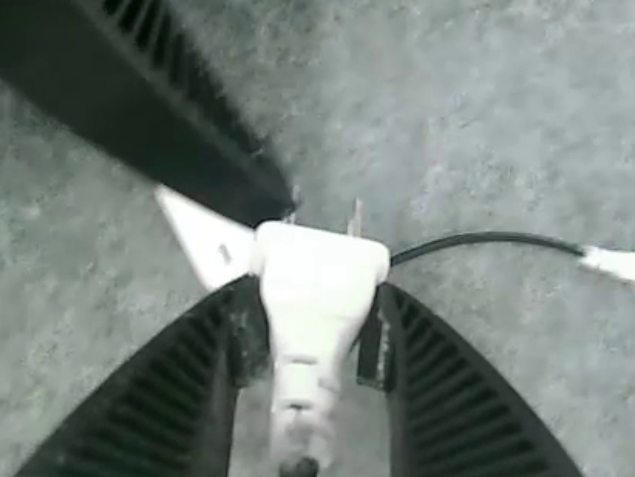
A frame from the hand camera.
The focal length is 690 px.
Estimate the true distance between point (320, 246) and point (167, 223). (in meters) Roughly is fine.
approx. 0.11 m
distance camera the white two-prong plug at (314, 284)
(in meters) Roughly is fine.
approx. 0.13 m
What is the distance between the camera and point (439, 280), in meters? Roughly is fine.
approx. 0.26 m
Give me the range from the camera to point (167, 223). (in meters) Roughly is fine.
approx. 0.23 m
